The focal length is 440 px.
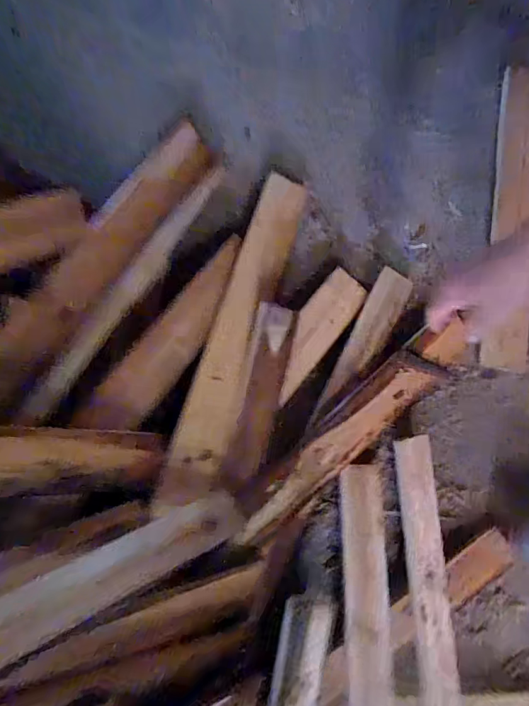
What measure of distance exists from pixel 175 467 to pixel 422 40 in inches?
28.46

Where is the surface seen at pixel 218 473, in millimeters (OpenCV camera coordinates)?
(-54, 141, 511)

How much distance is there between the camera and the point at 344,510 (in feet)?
1.81

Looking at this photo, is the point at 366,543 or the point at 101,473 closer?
the point at 101,473

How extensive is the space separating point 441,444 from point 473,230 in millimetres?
336

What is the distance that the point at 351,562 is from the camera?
20.90 inches

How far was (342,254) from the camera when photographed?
648 mm

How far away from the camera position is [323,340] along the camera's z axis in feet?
1.94

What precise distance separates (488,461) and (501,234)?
13.64 inches

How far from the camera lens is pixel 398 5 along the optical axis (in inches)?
25.75

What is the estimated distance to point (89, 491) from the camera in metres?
0.43

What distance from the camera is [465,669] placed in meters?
0.54

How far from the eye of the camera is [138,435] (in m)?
0.48

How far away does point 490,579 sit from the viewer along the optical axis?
561 mm

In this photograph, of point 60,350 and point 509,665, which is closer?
point 60,350

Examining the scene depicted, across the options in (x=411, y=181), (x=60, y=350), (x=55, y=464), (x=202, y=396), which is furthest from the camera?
(x=411, y=181)

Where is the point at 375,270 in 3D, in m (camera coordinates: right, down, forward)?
(0.163, -0.122, 0.645)

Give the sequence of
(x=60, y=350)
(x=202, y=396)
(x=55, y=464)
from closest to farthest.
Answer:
(x=55, y=464) → (x=60, y=350) → (x=202, y=396)

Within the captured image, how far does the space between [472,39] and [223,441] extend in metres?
0.68

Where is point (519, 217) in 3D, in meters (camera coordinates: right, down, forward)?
(0.403, -0.213, 0.689)

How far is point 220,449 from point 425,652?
0.35 metres

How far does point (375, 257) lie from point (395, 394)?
21.1 centimetres

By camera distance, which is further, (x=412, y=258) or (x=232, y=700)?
(x=412, y=258)
